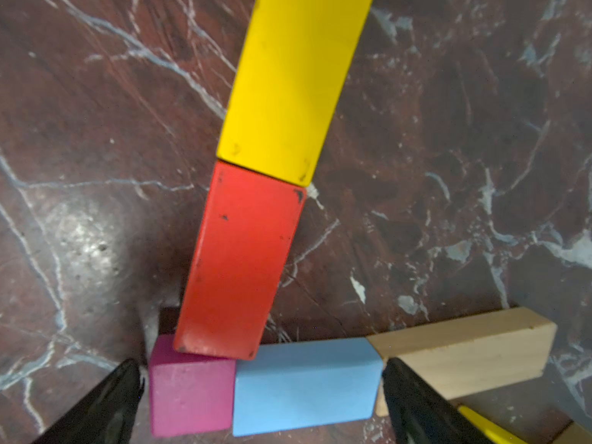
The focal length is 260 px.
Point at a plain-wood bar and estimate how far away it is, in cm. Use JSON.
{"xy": [464, 352], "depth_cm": 11.3}
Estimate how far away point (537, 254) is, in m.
0.13
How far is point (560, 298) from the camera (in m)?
0.14
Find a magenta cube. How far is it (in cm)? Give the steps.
Position in the image: (189, 391)
Edges: (150, 385), (234, 385)
Size in the image = 234 - 150 = 84 px
Physical size ~ 2.9 cm
Distance from the camera = focal length * physical size / size in the image = 260 * 2.9 / 84 = 9.0 cm
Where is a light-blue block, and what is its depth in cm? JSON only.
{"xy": [305, 387], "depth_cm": 10.1}
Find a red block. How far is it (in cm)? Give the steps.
Position in the image: (241, 261)
Edges: (205, 355), (262, 175)
Size in the image = sqrt((262 - 205)**2 + (355 - 175)**2) = 189 px
Physical size ~ 6.0 cm
Distance from the camera = focal length * physical size / size in the image = 260 * 6.0 / 189 = 8.3 cm
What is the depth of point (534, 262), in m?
0.13
